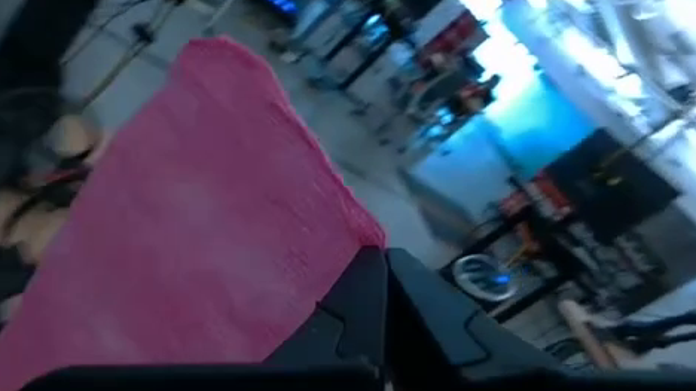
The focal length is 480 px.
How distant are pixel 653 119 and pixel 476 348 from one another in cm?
511.5

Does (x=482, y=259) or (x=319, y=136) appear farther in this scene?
(x=319, y=136)

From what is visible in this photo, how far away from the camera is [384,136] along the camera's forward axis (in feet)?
16.34

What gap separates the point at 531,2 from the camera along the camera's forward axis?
4877 millimetres

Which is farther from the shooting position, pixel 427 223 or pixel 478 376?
pixel 427 223

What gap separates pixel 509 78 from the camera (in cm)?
484.6

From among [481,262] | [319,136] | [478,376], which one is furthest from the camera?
[319,136]

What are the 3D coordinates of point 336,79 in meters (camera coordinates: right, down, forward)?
(-0.116, -1.183, 4.893)

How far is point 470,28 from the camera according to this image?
15.715 ft

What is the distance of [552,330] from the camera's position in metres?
3.20

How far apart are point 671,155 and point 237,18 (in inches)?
154.66

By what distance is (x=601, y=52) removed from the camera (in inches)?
183.37

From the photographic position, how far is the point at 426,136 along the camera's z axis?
5037 mm

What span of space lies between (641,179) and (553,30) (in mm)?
3007

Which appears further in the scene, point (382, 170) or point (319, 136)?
point (382, 170)

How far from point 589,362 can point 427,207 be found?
2.71 m

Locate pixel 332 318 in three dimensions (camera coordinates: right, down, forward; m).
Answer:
(-0.002, 0.018, 0.070)

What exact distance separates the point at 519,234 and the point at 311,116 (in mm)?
1898

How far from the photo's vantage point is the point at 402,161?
4.95 m

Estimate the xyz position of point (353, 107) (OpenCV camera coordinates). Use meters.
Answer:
(0.050, -0.895, 4.904)

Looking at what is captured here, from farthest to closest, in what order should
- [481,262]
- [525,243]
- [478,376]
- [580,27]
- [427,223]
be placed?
[580,27] > [427,223] > [525,243] > [481,262] > [478,376]

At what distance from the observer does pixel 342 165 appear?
3758 mm

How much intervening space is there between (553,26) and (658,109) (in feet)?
4.17
